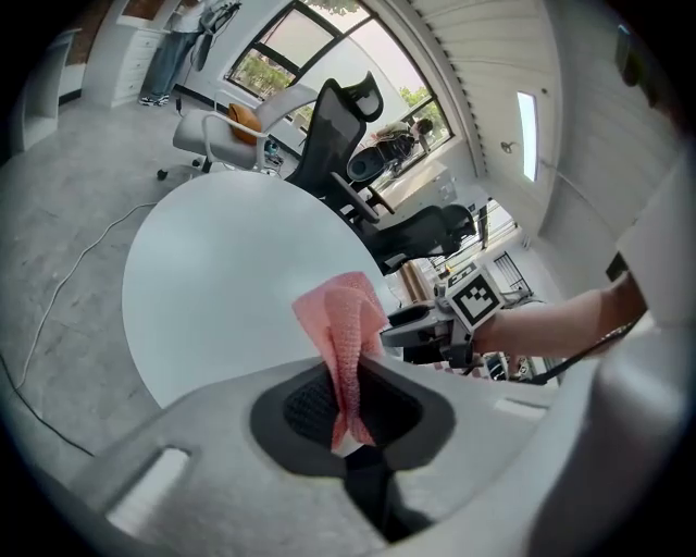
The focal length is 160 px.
Which is farther away in this picture, the spot at pixel (327, 164) or the spot at pixel (342, 237)? -> spot at pixel (327, 164)
From the spot at pixel (342, 237), how far is the spot at pixel (327, 164) (centimetres)? -> 63.3
Looking at this photo, what's the depth of the spot at pixel (422, 172) (centimetres)? -> 271.7
What's the camera depth reading for the spot at pixel (207, 185) (centimetres)? -> 17.3
